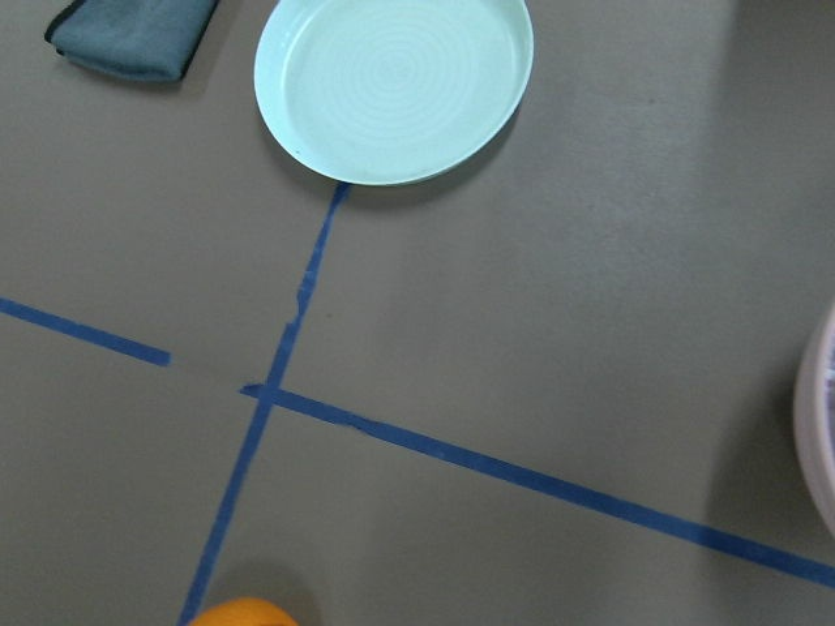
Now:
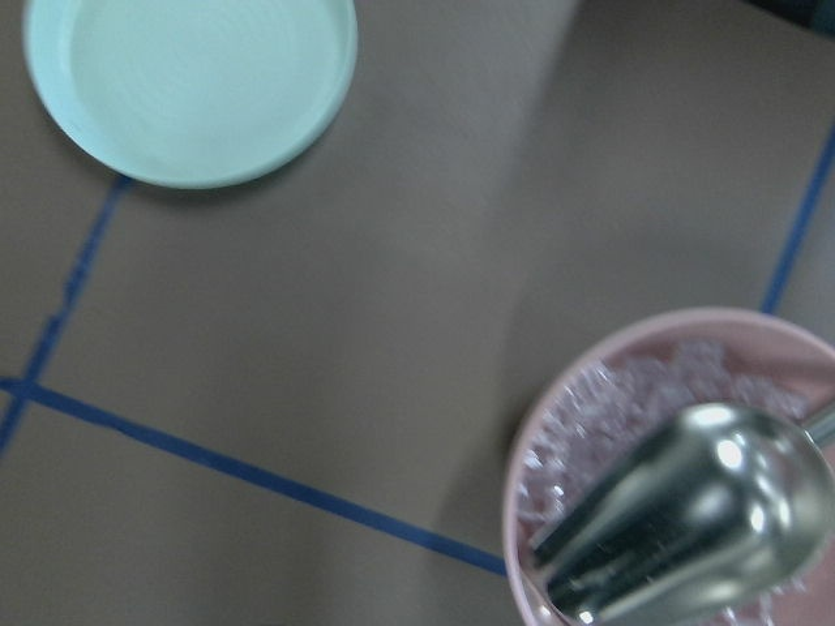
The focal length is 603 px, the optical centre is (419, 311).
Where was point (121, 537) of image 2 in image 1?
[366, 534]
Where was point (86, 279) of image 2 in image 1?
[314, 287]
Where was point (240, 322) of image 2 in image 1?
[458, 308]
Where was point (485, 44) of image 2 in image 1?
[658, 18]
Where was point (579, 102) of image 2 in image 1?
[767, 50]
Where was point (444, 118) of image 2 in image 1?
[629, 89]
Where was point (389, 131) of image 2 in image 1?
[576, 111]
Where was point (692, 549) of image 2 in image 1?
out of view
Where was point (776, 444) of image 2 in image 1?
out of view
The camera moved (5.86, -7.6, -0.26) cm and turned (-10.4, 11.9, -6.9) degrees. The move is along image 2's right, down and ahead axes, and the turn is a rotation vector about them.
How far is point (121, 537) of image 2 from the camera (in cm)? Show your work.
Same point in image 1: (366, 534)
Lens distortion: small
Without the rotation = (366, 534) rotated by (10.4, -11.9, 6.9) degrees = (221, 408)
Disparity in y = 408 - 537 = -129 px
Pixels from centre = 408 - 311 = 97 px
Depth = (focal length * move down - pixels from centre * move ahead) / disparity = (603 * (-7.6) - 97 * (-0.26)) / (-129) = (-4582.8 - (-25.22)) / (-129) = -4557.58 / (-129) = 35.3 cm
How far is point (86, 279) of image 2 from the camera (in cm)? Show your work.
Same point in image 1: (314, 287)
Lens distortion: small
Without the rotation = (314, 287) rotated by (10.4, -11.9, 6.9) degrees = (184, 148)
Disparity in y = 148 - 279 = -131 px
Pixels from centre = 148 - 311 = -163 px
Depth = (focal length * move down - pixels from centre * move ahead) / disparity = (603 * (-7.6) - (-163) * (-0.26)) / (-131) = (-4582.8 - 42.38) / (-131) = -4625.18 / (-131) = 35.3 cm
